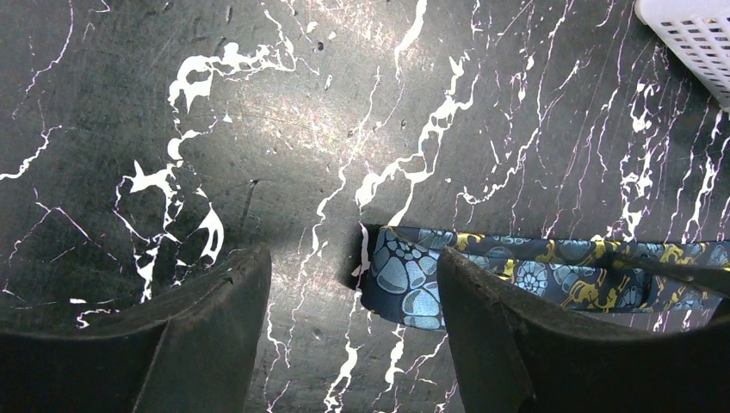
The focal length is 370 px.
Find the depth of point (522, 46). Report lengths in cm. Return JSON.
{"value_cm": 24.8}

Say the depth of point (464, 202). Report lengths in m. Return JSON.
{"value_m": 0.248}

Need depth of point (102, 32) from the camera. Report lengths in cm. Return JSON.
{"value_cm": 15.7}

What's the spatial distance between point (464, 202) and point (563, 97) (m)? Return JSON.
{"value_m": 0.113}

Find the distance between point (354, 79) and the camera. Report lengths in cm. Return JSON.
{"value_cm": 20.5}

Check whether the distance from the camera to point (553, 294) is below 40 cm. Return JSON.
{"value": true}

